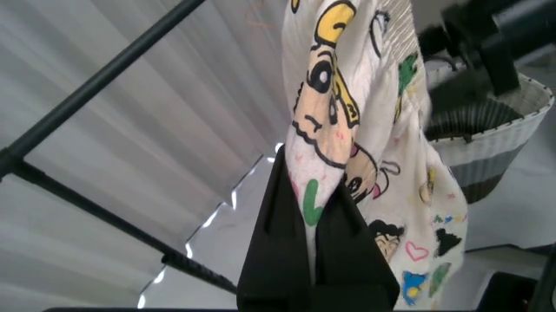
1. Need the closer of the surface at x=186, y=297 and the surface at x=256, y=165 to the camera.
the surface at x=186, y=297
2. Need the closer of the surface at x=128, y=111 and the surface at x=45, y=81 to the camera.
the surface at x=45, y=81
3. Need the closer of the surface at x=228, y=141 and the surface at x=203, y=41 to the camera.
the surface at x=203, y=41
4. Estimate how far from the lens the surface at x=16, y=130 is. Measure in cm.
around 90.0 cm
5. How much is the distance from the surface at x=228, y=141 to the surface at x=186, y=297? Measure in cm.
around 82.6 cm
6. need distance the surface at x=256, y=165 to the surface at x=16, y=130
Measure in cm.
around 108.4 cm
